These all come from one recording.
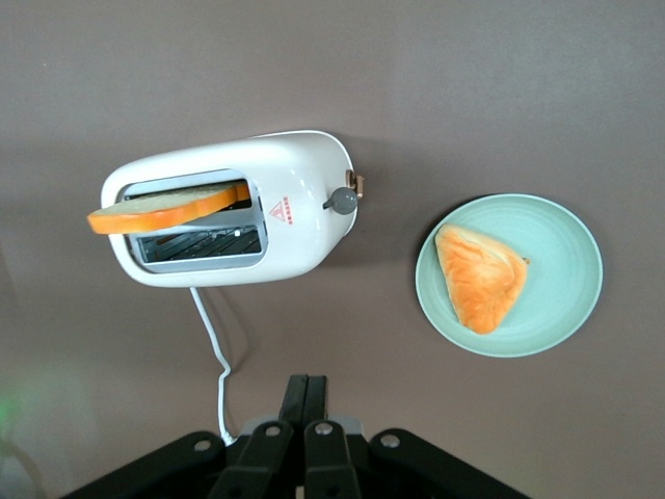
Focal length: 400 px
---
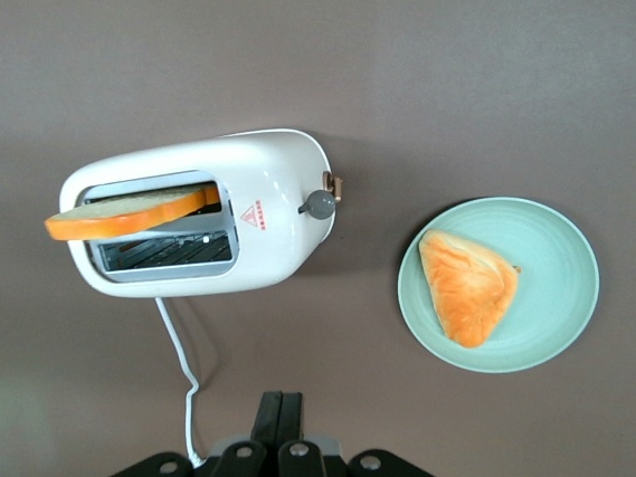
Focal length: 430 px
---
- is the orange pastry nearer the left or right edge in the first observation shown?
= right
